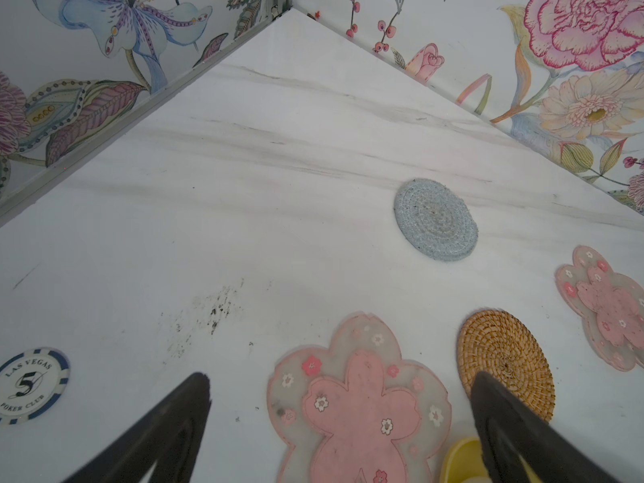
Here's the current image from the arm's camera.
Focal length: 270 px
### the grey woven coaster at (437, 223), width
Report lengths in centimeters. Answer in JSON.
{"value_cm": 11.0}

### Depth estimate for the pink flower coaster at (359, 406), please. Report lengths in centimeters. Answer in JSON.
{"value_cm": 22.1}

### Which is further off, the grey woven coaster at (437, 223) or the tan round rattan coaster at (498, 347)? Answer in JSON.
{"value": "grey woven coaster"}

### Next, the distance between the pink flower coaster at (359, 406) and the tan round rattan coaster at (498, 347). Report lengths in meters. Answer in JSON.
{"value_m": 0.156}

